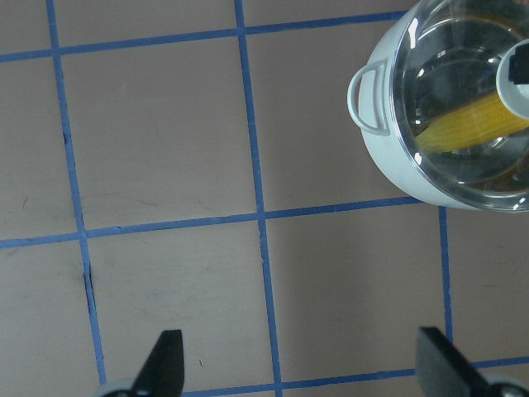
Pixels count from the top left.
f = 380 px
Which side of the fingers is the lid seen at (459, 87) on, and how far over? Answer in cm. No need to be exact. Right: 21 cm.
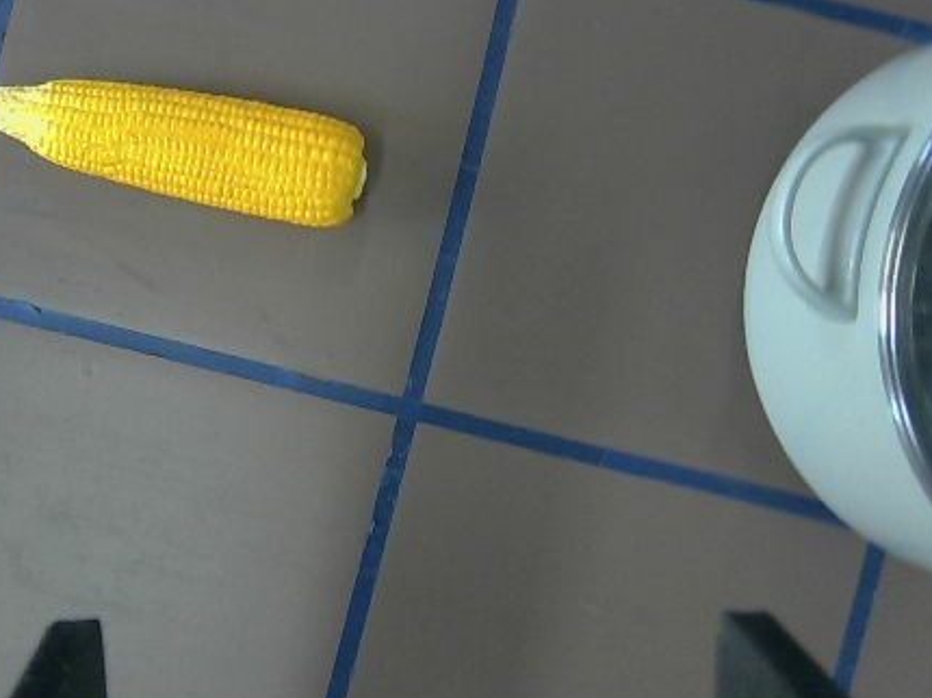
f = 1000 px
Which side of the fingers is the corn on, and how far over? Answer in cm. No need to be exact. Left: 6 cm.
